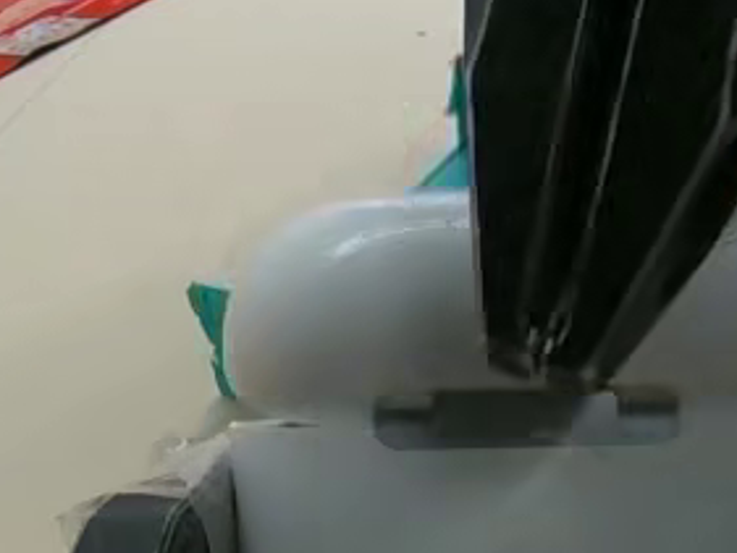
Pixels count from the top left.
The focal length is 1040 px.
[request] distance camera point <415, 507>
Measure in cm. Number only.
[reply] 8.4
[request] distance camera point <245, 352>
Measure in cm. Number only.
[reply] 8.7
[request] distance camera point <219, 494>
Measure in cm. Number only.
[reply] 8.9
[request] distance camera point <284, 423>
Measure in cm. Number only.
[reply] 9.0
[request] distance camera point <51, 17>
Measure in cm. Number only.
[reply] 69.8
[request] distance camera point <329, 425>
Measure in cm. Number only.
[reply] 8.7
